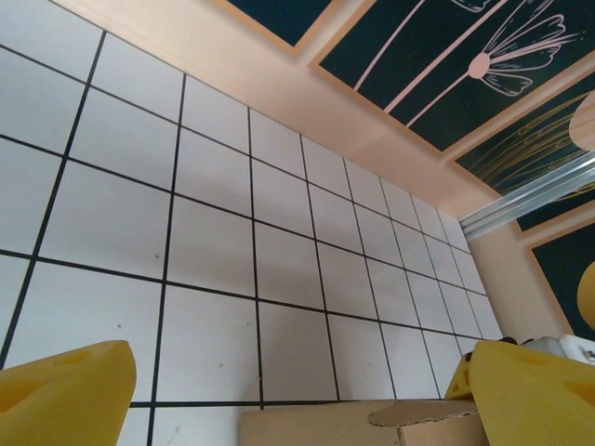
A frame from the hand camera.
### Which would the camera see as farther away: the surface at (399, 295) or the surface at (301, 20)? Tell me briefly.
The surface at (399, 295) lies farther out.

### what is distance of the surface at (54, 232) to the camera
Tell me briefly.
Maybe 11.4 inches.

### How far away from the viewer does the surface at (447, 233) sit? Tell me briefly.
It's roughly 31.7 inches from the lens.

